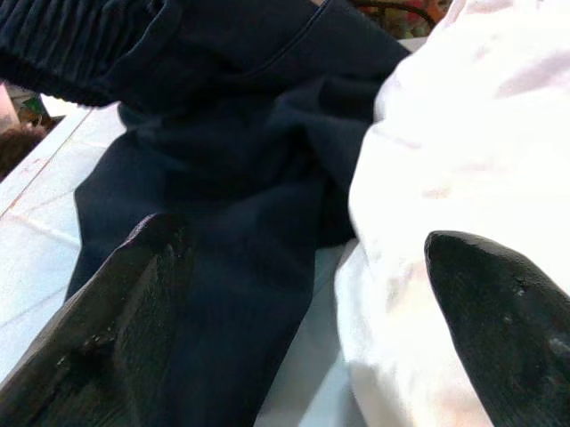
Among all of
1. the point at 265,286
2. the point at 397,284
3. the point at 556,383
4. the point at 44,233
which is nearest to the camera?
the point at 556,383

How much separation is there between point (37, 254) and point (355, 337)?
0.244 meters

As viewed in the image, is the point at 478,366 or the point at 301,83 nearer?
the point at 478,366

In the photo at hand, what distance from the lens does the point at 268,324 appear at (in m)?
0.140

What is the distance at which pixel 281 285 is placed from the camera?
0.500 ft

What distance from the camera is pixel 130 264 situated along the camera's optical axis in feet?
0.229

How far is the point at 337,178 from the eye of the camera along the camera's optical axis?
0.176m

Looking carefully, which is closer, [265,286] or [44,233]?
[265,286]

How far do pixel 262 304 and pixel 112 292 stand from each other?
0.280 ft

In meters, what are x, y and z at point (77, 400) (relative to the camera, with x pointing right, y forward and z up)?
(-0.031, 0.054, -0.028)

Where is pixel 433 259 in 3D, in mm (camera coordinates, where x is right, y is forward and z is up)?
(40, 98, -12)

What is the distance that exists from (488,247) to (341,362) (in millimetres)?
95

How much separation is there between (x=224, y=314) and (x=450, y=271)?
0.086m

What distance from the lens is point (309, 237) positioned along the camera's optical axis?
0.174 m

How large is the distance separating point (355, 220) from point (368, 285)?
0.026 meters

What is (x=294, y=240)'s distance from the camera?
6.68 inches

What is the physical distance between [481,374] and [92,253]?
0.180 metres

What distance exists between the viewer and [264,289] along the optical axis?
0.148m

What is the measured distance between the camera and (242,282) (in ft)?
0.483

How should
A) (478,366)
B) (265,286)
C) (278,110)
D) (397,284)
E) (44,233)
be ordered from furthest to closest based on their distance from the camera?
1. (44,233)
2. (278,110)
3. (265,286)
4. (397,284)
5. (478,366)

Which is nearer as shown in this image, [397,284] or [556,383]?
[556,383]

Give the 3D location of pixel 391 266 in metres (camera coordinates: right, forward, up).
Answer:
(0.036, 0.125, -0.018)

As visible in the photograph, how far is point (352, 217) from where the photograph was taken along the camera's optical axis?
0.481 ft
